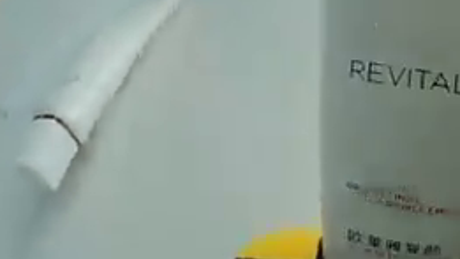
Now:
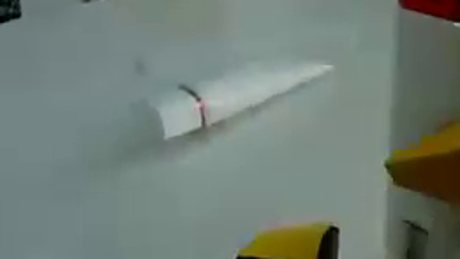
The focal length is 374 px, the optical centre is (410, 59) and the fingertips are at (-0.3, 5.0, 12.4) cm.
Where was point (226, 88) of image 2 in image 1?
[84, 88]
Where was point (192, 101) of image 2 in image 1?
[57, 126]
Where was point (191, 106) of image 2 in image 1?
[59, 134]
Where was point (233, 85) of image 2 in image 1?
[90, 80]
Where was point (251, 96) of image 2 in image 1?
[110, 78]
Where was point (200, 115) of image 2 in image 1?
[71, 138]
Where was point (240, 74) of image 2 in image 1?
[92, 61]
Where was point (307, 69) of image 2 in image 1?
[156, 12]
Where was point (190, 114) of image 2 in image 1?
[62, 145]
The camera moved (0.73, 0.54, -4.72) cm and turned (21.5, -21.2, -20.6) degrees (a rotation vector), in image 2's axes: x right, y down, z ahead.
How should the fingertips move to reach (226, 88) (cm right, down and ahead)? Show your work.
Same point in image 1: (84, 88)
Lens distortion: too large to triangulate
Depth ≈ 25.6 cm
Right of the camera ≈ -13.8 cm
Down from the camera ≈ 2.2 cm
From the fingertips = (right, down, depth) − fingertips = (-13.8, 2.2, 25.6) − (-0.3, 5.0, 12.4) = (-13.5, -2.8, 13.2) cm
Would the fingertips close on that exact spot? no
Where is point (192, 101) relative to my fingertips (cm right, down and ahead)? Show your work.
Same point in image 1: (57, 126)
Lens distortion: too large to triangulate
Depth ≈ 22.5 cm
Right of the camera ≈ -15.0 cm
Down from the camera ≈ 2.9 cm
From the fingertips = (right, down, depth) − fingertips = (-15.0, 2.9, 22.5) − (-0.3, 5.0, 12.4) = (-14.7, -2.1, 10.1) cm
Would the fingertips close on that exact spot? no
